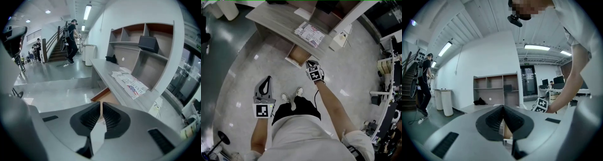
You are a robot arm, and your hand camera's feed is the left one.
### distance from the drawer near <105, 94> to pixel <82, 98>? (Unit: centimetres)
76.6 cm.

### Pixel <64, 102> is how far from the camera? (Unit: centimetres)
80.8 cm.

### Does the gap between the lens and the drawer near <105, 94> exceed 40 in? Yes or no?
No.

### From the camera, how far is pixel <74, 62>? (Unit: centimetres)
196.6 cm.

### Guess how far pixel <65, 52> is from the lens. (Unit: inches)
91.9 in.

